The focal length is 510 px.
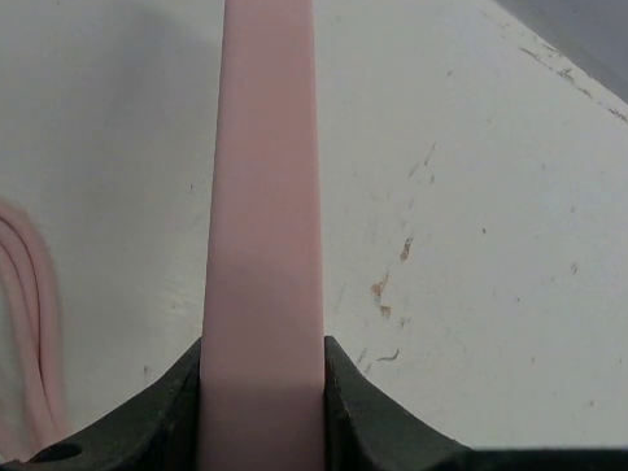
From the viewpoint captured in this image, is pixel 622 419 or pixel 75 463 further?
pixel 622 419

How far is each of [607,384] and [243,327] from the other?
396 mm

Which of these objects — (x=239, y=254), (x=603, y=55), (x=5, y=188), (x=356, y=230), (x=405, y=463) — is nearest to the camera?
(x=405, y=463)

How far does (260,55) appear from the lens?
14.3cm

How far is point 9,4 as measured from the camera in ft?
0.742

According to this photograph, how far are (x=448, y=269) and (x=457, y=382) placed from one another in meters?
0.074

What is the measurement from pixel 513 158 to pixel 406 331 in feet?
0.508

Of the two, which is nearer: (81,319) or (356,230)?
(81,319)

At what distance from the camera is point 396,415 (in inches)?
3.43

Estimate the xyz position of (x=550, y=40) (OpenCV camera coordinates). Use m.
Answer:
(0.190, -0.156, 0.416)

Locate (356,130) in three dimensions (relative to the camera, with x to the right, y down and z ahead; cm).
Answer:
(2.5, -6.3, 30.9)

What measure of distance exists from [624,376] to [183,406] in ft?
1.419

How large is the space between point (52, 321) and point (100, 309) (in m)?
0.021

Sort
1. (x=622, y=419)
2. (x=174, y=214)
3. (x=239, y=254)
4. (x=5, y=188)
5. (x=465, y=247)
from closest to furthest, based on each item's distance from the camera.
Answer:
1. (x=239, y=254)
2. (x=5, y=188)
3. (x=174, y=214)
4. (x=465, y=247)
5. (x=622, y=419)

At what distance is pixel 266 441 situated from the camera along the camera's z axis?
9.9cm

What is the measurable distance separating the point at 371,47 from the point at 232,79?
20.4 cm

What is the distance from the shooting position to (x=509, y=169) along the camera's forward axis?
0.368 meters

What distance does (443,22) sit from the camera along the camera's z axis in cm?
35.1

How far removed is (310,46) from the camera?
14.5cm

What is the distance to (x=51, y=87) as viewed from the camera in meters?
0.231

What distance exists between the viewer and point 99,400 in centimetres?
22.6

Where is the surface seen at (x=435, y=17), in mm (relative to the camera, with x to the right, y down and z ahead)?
(81, -146, 348)
